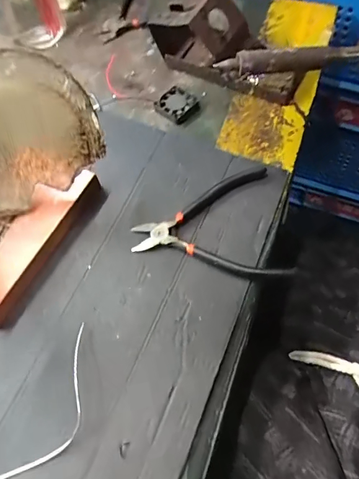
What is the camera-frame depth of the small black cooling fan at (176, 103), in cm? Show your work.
Edges: (164, 117), (189, 92)
Real size across the line of sight ≈ 4.1 cm
Size in pixels = √((189 − 164)² + (117 − 92)²) = 35 px
Focal length ≈ 410 px
Depth = focal length × real size / size in pixels = 410 × 4.1 / 35 = 48.0 cm
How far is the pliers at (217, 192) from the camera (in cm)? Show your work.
Edges: (131, 229), (295, 274)
Real size across the line of sight ≈ 16.5 cm
Size in pixels = √((295 − 131)² + (274 − 229)²) = 170 px
Depth = focal length × real size / size in pixels = 410 × 16.5 / 170 = 39.8 cm
